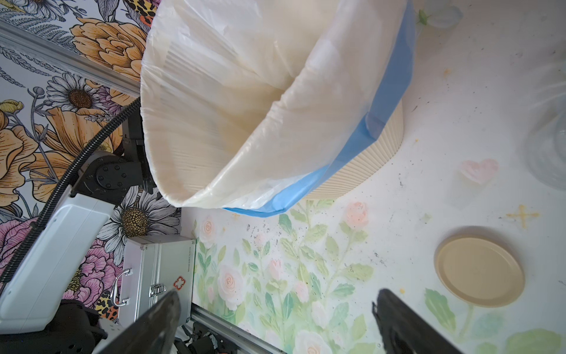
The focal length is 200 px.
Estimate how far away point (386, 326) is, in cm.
8.5
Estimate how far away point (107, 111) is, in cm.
65.1
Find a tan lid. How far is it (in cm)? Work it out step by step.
Location: (478, 270)
Edge pixels: (462, 299), (495, 243)
Span in pixels = sqrt((495 - 462)**2 + (299 - 243)**2) = 65 px
Real span ~ 8.0 cm
Depth = focal length * real span / span in pixels = 200 * 8.0 / 65 = 24.6 cm
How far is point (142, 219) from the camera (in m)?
0.70
